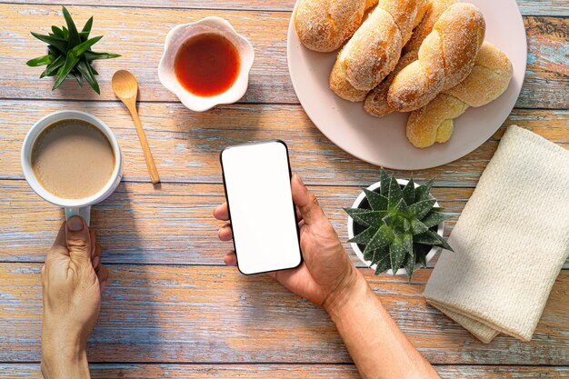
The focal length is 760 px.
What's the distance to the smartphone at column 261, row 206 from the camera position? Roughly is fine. About 82cm from the camera.
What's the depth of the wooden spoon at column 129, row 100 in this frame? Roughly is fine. That's 86cm.
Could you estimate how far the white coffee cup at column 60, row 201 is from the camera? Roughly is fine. I'd estimate 79cm.
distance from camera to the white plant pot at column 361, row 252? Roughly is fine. I'd estimate 82cm.
